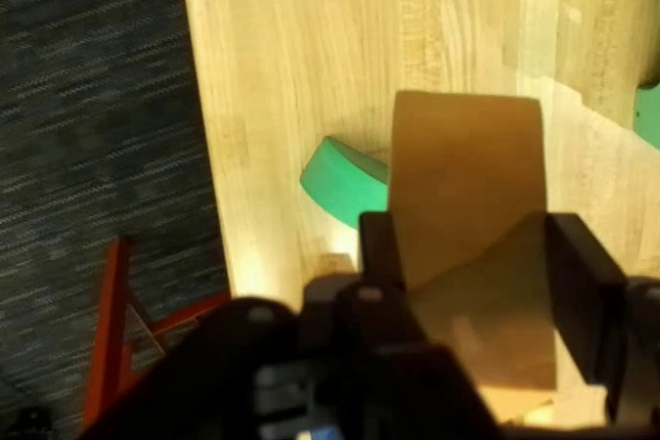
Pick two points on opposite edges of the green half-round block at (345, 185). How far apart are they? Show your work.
Real span: about 4.5 cm
Edge pixels: (329, 214), (364, 155)
Apparent span = sqrt((364 - 329)^2 + (214 - 155)^2) = 69 px
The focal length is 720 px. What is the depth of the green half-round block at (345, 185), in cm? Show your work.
Distance from the camera = focal length * real span / apparent span = 720 * 4.5 / 69 = 47.0 cm
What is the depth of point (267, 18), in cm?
44.0
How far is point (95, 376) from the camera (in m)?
1.17
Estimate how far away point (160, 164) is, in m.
1.48
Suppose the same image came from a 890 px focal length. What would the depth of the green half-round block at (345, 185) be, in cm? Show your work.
Distance from the camera = focal length * real span / apparent span = 890 * 4.5 / 69 = 58.0 cm
